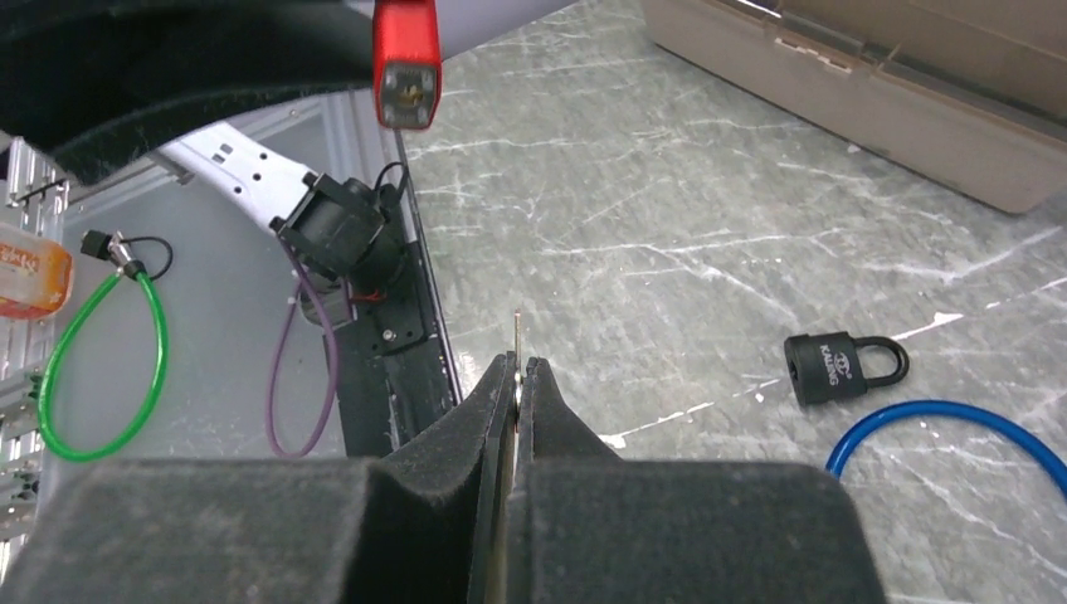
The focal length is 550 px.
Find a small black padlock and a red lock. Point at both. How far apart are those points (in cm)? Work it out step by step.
Small black padlock: pixel (828, 378), depth ≈ 43.0 cm
Red lock: pixel (398, 59), depth ≈ 15.1 cm
Difference in the image plane ≈ 29.6 cm
Depth difference = 43.0 - 15.1 = 27.9 cm
Straight-line distance = sqrt(difference in the image plane^2 + depth difference^2) = sqrt(29.6^2 + 27.9^2) = 40.7 cm
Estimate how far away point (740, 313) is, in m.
0.49
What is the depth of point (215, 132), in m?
0.44
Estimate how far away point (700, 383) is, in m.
0.48
